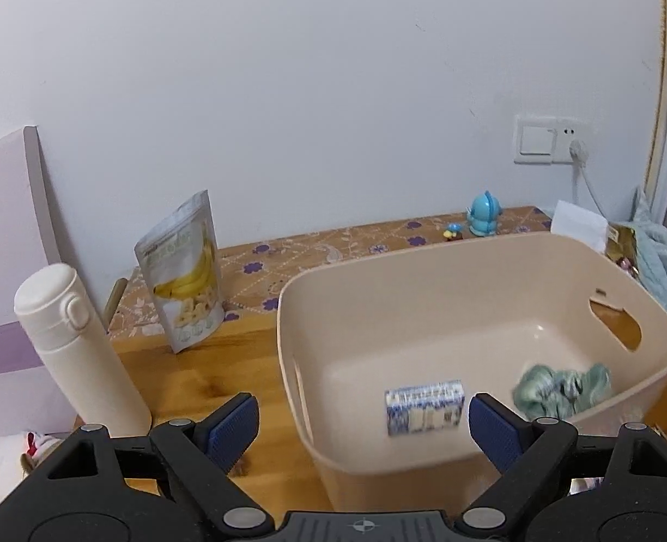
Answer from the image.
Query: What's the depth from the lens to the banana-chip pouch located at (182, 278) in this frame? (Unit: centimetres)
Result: about 42.9cm
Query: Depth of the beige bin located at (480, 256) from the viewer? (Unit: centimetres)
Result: about 37.2cm
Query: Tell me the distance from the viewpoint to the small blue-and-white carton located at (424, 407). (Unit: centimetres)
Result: about 30.0cm
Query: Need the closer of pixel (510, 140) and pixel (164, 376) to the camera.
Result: pixel (164, 376)
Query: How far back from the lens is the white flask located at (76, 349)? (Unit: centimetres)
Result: about 27.0cm
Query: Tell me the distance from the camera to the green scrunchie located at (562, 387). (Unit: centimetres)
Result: about 31.3cm
